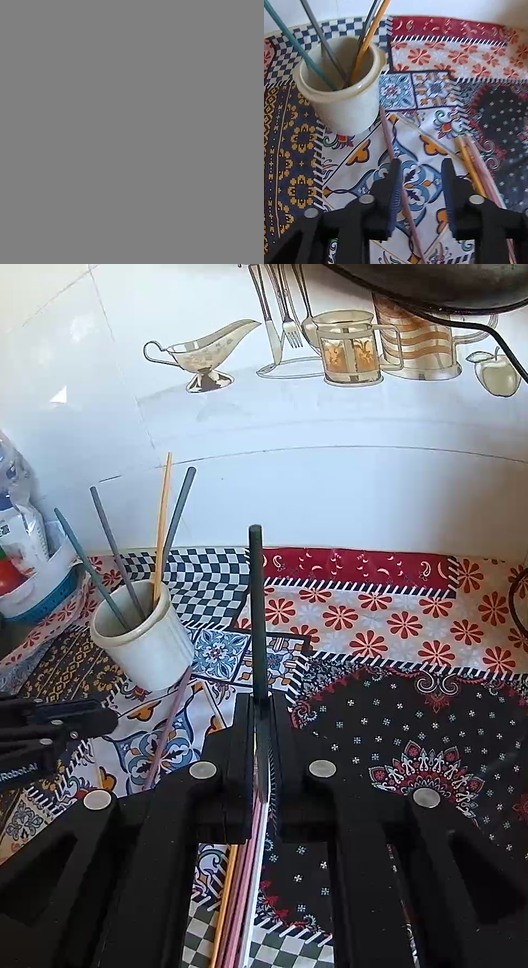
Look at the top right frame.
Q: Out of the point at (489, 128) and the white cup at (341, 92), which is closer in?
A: white cup at (341, 92)
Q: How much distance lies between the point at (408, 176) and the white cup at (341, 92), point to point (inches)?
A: 4.9
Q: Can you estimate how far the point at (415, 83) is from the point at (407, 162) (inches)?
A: 4.9
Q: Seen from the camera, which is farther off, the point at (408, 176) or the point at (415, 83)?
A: point at (415, 83)
